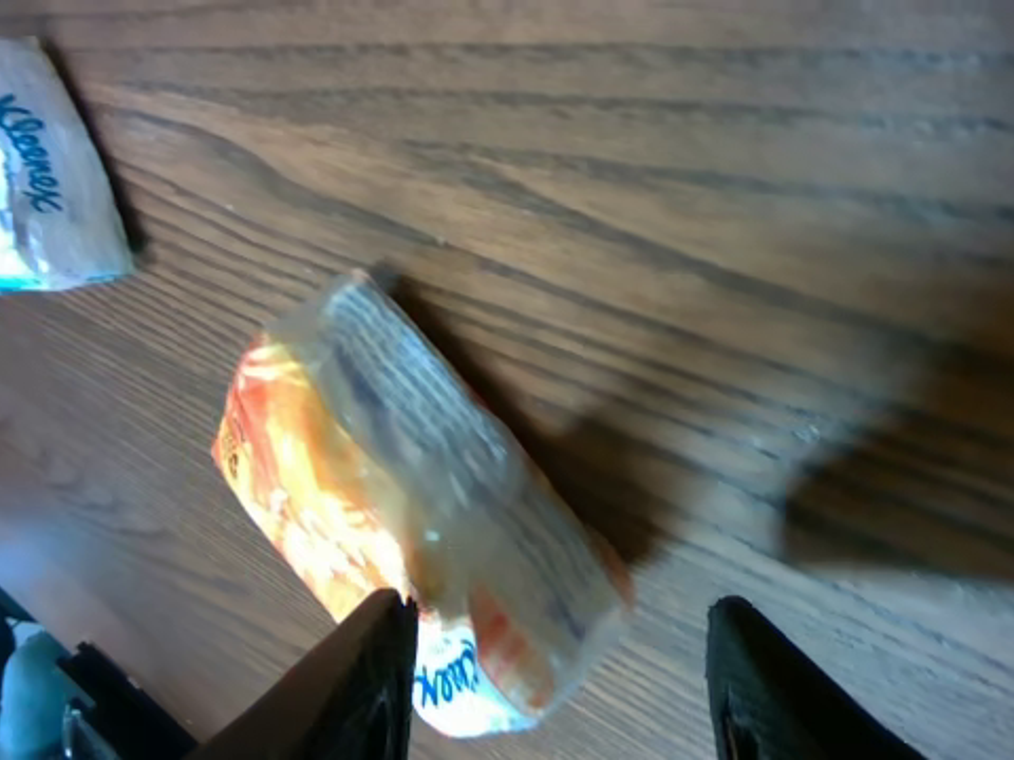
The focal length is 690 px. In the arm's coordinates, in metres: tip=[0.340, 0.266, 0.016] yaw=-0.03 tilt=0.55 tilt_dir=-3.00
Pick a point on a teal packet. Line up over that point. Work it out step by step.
Teal packet: pixel (13, 212)
Going straight down, the gripper lands at: (651, 529)
Error right in the image: about -0.139 m
Error up in the image: about 0.036 m
Image right, in the arm's axes = (cos(yaw), sin(yaw)) = (cos(-0.03), sin(-0.03)) = (1.000, -0.030)
Image up, in the arm's axes = (-sin(yaw), cos(yaw)) = (0.030, 1.000)
Move = error right * image right + error up * image up = -0.139 * (1.000, -0.030) + 0.036 * (0.030, 1.000) = (-0.138, 0.040) m
New position = tip + move = (0.340, 0.266) + (-0.138, 0.040) = (0.202, 0.306) m
Length of the move = sqrt((-0.138)^2 + 0.040^2) = 0.144 m
Lined up to begin with (within 0.02 m)? 0.144 >= 0.02, so no
